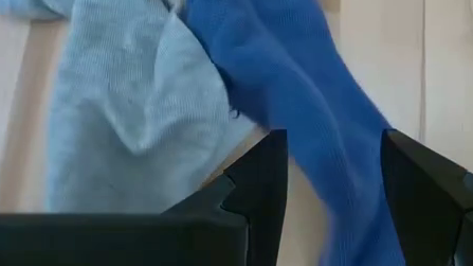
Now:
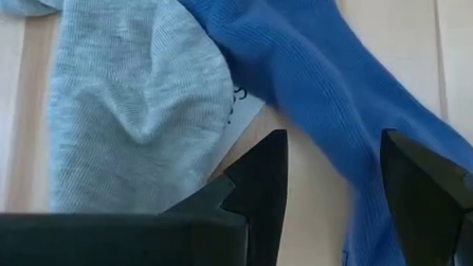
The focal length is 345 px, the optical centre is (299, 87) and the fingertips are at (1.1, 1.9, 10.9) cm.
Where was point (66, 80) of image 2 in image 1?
[68, 87]
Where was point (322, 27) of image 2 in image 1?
[317, 58]
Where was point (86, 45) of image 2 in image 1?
[90, 55]
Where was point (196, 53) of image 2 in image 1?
[197, 75]
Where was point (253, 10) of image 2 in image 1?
[254, 38]
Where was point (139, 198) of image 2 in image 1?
[128, 208]
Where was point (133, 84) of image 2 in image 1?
[133, 97]
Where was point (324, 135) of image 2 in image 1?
[308, 160]
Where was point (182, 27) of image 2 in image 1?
[186, 49]
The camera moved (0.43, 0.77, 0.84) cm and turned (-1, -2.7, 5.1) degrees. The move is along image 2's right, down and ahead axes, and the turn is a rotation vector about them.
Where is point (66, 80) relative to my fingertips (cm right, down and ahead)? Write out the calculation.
In image 1: (68, 87)
Lens distortion: small
Corrected for the turn = (68, 87) rotated by (1, 2.7, -5.1) degrees = (92, 100)
Parallax in x = 92 - 66 = 26 px
Pixels from centre = 92 - 299 = -207 px
Depth = (focal length × move right - pixels from centre × move ahead) / parallax = (345 × 0.43 - (-207) × 0.84) / 26 = (148.35 - (-173.88)) / 26 = 322.23 / 26 = 12.4 cm
Right of the camera = (x - centre x) × depth / focal length = (66 - 299) × 12.4 / 345 = -8.4 cm
Down from the camera = (y - centre y) × depth / focal length = (80 - 87) × 12.4 / 345 = -0.3 cm
Offset = (right, down, depth) - fingertips = (-8.4, -0.3, 12.4) - (1.1, 1.9, 10.9) = (-9.5, -2.2, 1.5) cm
If I closed now, would that point be between the fingertips? no
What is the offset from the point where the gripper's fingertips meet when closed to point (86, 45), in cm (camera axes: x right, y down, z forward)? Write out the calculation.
In image 1: (90, 55)
Lens distortion: small
Corrected for the turn = (90, 55) rotated by (1, 2.7, -5.1) degrees = (109, 67)
Parallax in x = 109 - 86 = 23 px
Pixels from centre = 109 - 299 = -190 px
Depth = (focal length × move right - pixels from centre × move ahead) / parallax = (345 × 0.43 - (-190) × 0.84) / 23 = (148.35 - (-159.6)) / 23 = 307.95 / 23 = 13.4 cm
Right of the camera = (x - centre x) × depth / focal length = (86 - 299) × 13.4 / 345 = -8.3 cm
Down from the camera = (y - centre y) × depth / focal length = (45 - 87) × 13.4 / 345 = -1.6 cm
Offset = (right, down, depth) - fingertips = (-8.3, -1.6, 13.4) - (1.1, 1.9, 10.9) = (-9.4, -3.5, 2.5) cm
If I closed now, would that point be between the fingertips? no
